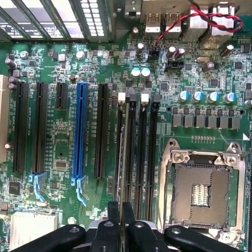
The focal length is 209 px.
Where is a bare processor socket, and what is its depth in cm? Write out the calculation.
Location: (201, 193)
Endpoints: (159, 190), (243, 194)
Span in pixels = √((243 − 159)² + (194 − 190)²) = 84 px
True span ≈ 7.7 cm
Distance from the camera = focal length × true span / span in pixels = 209 × 7.7 / 84 = 19.2 cm
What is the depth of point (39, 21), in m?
0.174
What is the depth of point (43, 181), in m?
0.211
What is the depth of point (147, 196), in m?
0.198
